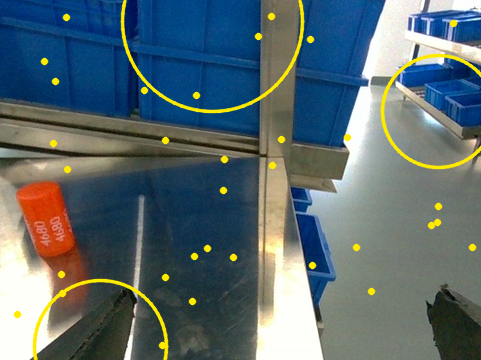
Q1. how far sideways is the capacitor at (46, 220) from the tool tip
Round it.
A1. 25 centimeters to the left

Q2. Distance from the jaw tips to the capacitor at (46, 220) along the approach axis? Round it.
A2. 30 centimeters

